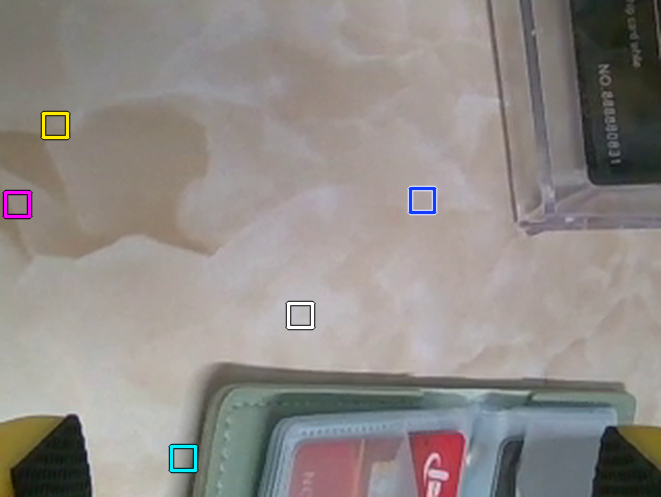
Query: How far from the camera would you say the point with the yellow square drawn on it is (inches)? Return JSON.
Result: {"value_in": 5.2}
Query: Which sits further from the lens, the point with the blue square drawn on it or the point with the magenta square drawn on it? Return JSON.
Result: {"value": "point with the blue square drawn on it"}
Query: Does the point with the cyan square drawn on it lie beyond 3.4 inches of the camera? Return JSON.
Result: {"value": true}
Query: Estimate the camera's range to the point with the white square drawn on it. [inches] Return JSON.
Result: {"value_in": 6.8}
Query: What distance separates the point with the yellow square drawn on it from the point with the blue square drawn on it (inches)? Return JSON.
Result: {"value_in": 3.5}
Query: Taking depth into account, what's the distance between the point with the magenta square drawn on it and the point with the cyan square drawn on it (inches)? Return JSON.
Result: {"value_in": 2.3}
